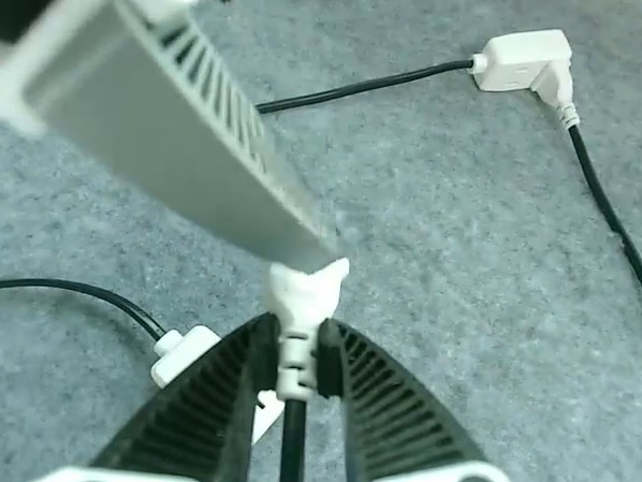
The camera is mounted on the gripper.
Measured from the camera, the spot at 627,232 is 10.0 inches away.
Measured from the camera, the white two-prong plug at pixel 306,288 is 5.5 inches away.
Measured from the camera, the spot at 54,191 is 9.1 inches away.
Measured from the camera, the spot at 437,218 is 9.6 inches away.
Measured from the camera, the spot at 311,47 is 11.2 inches away.
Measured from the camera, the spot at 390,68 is 11.2 inches away.
